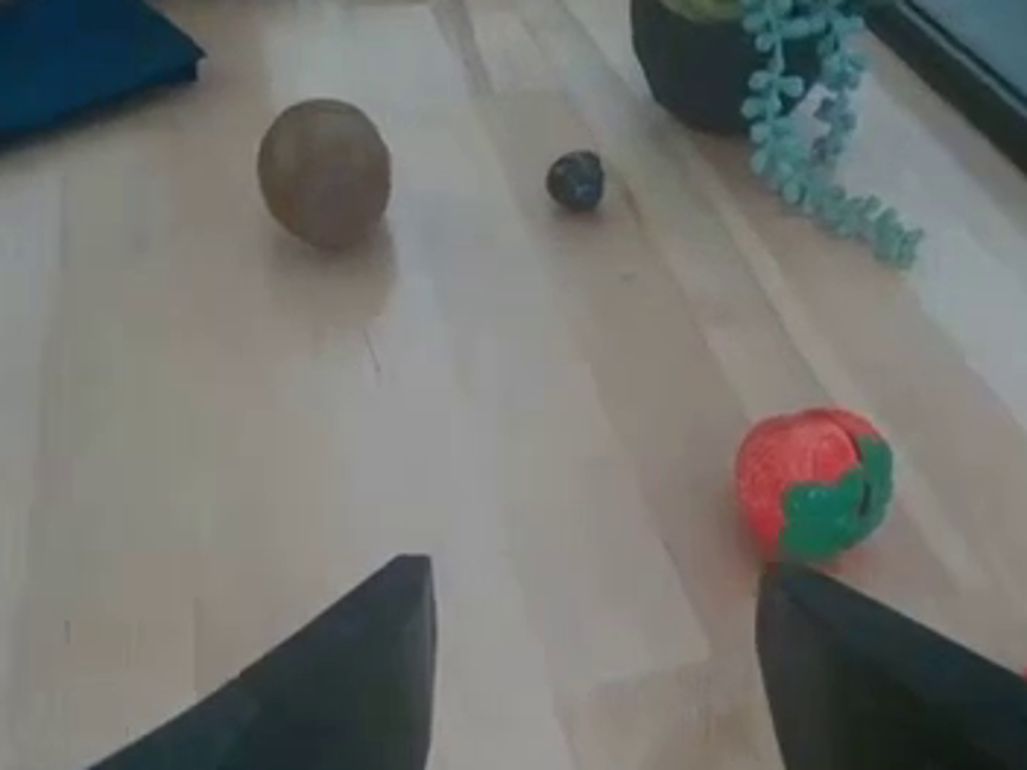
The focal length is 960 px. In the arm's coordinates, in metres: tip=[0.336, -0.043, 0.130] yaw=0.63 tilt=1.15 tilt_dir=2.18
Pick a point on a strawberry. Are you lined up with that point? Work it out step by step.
Strawberry: pixel (817, 490)
Where the gripper would land if it went straight down: below the picture
Gap right in the picture ≈ 0.082 m
Gap up in the picture ≈ 0.120 m
Picture right, in the arm's axes = (cos(yaw), sin(yaw)) = (cos(0.63), sin(0.63)) = (0.808, 0.589)
Picture up, in the arm's axes = (-sin(yaw), cos(yaw)) = (-0.589, 0.808)
Move = gap right · picture right + gap up · picture up = 0.082 · (0.808, 0.589) + 0.120 · (-0.589, 0.808) = (-0.004, 0.145) m
Target = tip + move = (0.336, -0.043) + (-0.004, 0.145) = (0.332, 0.102) m
Length of the move = √((-0.004)² + 0.145²) = 0.145 m
Lined up (within 0.02 m)? 0.145 ≥ 0.02, so no
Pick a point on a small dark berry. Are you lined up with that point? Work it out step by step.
Small dark berry: pixel (577, 177)
Where the gripper would land if it went straight down: below the picture
Gap right in the picture ≈ 0.028 m
Gap up in the picture ≈ 0.299 m
Picture right, in the arm's axes = (cos(yaw), sin(yaw)) = (cos(0.63), sin(0.63)) = (0.808, 0.589)
Picture up, in the arm's axes = (-sin(yaw), cos(yaw)) = (-0.589, 0.808)
Move = gap right · picture right + gap up · picture up = 0.028 · (0.808, 0.589) + 0.299 · (-0.589, 0.808) = (-0.153, 0.258) m
Target = tip + move = (0.336, -0.043) + (-0.153, 0.258) = (0.183, 0.215) m
Length of the move = √((-0.153)² + 0.258²) = 0.300 m
Lined up (within 0.02 m)? 0.300 ≥ 0.02, so no
